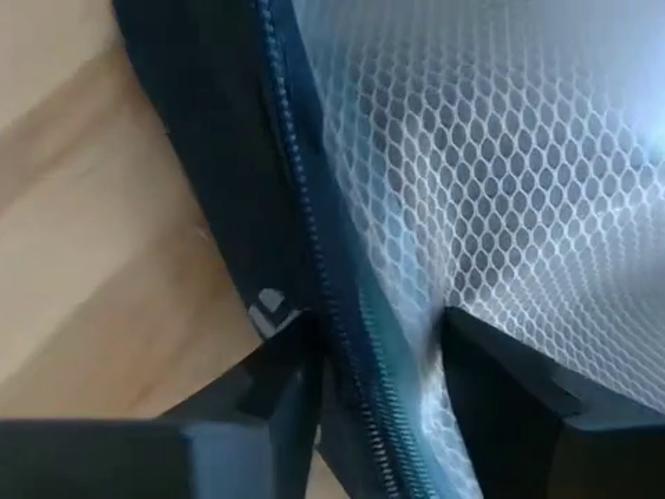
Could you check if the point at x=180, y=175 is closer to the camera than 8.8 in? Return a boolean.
True
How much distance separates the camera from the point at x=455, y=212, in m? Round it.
0.12 m
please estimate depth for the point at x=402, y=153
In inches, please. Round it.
4 in
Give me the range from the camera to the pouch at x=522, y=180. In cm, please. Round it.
13 cm
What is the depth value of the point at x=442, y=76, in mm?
117 mm
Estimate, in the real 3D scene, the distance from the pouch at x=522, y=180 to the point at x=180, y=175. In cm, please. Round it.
10 cm
